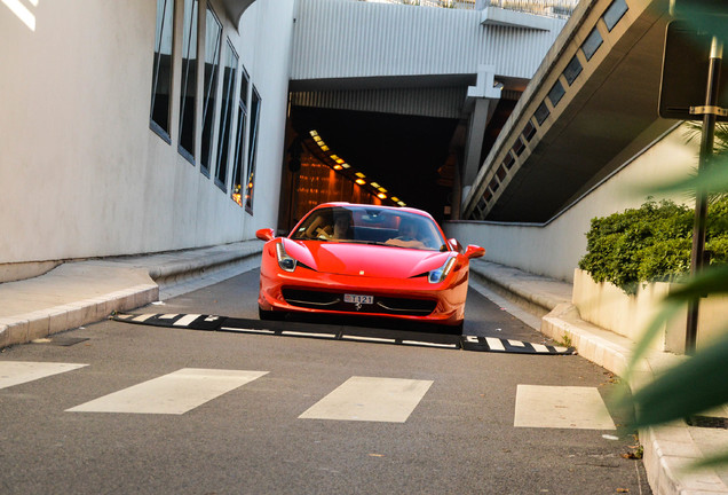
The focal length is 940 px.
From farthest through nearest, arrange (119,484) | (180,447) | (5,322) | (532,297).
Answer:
(532,297)
(5,322)
(180,447)
(119,484)

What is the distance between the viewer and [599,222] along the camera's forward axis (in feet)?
37.1

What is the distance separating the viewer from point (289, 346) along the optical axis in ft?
27.3

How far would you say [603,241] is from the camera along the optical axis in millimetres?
10195

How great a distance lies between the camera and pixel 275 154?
40594 mm

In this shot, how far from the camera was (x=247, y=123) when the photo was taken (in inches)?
1225

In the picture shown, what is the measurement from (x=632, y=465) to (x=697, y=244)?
11.5 ft

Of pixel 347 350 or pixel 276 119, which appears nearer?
pixel 347 350

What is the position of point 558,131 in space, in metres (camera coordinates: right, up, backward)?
(4.82, 2.88, -23.31)

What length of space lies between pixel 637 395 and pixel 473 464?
3.79 metres

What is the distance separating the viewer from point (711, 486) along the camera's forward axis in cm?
129

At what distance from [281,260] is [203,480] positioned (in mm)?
5800

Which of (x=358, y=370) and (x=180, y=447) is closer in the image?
(x=180, y=447)

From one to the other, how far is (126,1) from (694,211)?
1443 cm

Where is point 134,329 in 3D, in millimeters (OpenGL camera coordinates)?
(-2139, -763, -8750)

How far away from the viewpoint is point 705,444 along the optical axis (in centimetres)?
77

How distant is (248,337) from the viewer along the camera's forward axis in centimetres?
882

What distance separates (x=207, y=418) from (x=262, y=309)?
4731 mm

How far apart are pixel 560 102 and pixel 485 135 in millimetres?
30316

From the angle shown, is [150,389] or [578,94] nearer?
[150,389]

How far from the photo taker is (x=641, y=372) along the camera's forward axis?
0.78 meters

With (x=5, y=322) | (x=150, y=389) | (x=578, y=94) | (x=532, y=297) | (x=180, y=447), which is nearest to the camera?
(x=180, y=447)

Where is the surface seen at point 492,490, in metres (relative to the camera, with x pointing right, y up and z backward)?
(0.54, -1.01, -3.92)
